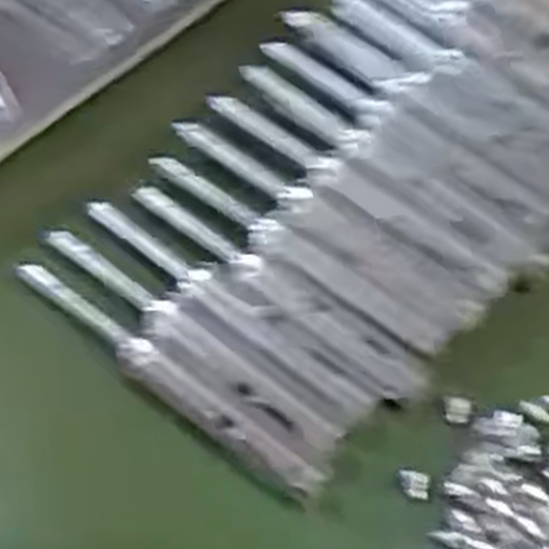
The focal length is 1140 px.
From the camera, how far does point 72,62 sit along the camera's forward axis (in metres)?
0.535

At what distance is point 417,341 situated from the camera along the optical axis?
0.435 metres

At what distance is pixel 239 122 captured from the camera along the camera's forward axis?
1.600ft

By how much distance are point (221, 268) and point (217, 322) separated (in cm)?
2.4

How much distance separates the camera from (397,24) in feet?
1.616

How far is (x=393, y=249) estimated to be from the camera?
1.471 ft

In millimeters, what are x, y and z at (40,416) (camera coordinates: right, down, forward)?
(-88, 53, 426)

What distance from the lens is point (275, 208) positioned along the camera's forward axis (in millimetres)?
466

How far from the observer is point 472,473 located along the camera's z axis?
0.413m

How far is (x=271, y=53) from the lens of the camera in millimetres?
510

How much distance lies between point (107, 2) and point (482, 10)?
0.628 ft

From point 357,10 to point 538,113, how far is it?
9.5 centimetres

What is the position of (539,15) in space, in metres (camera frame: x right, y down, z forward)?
(0.110, -0.107, 0.473)

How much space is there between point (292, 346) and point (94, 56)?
0.188 meters

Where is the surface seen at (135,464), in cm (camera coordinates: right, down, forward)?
(-5.1, 7.0, 41.8)

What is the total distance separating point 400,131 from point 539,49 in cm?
6.5

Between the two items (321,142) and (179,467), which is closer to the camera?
(179,467)

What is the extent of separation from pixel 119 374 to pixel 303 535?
0.092 m

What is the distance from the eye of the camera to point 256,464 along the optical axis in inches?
16.14
